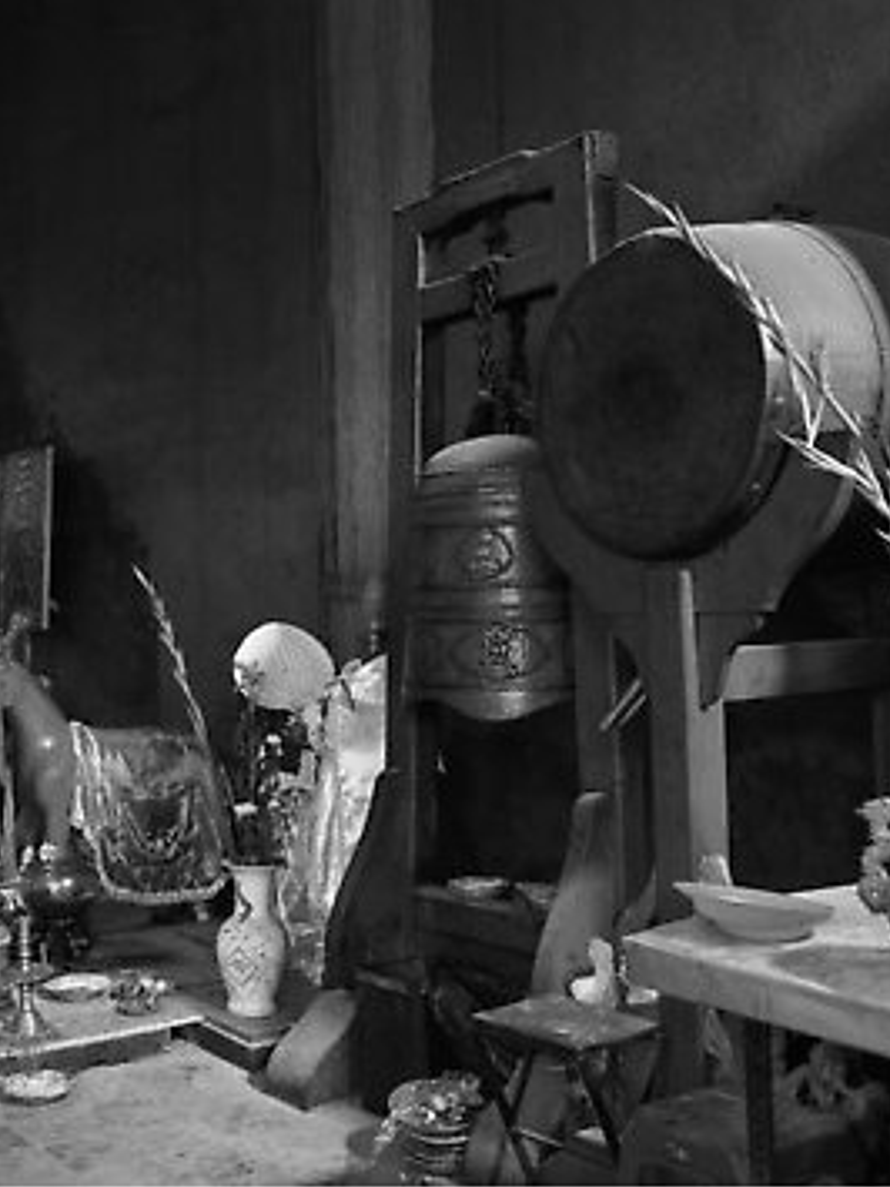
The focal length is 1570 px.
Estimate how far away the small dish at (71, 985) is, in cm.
448.8
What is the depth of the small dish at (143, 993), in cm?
438.1
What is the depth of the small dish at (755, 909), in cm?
228.1
